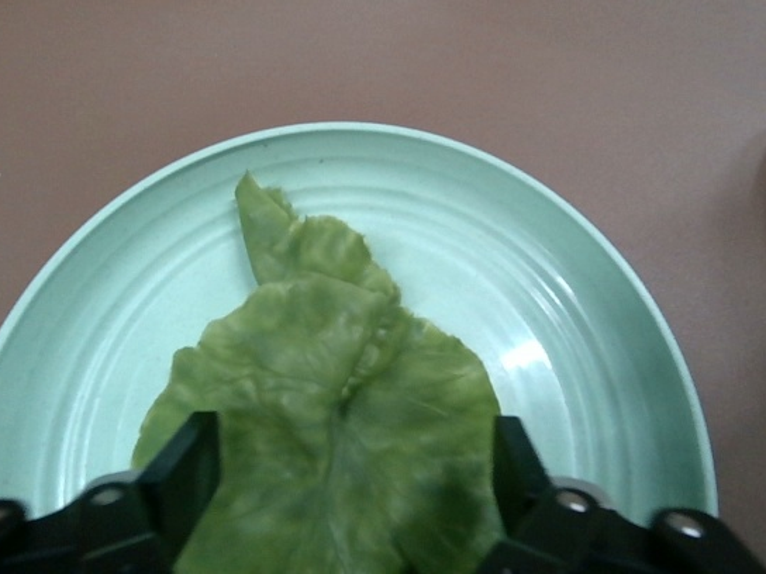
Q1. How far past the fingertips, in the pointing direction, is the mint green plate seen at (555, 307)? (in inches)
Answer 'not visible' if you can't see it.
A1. Something like 0.7 inches.

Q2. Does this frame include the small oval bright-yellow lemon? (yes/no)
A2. no

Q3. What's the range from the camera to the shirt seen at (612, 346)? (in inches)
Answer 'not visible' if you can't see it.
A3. not visible

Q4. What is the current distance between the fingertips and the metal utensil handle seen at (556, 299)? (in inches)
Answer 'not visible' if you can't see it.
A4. not visible

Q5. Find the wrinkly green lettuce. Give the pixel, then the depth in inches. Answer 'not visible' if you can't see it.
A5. (330, 377), 6.1 inches

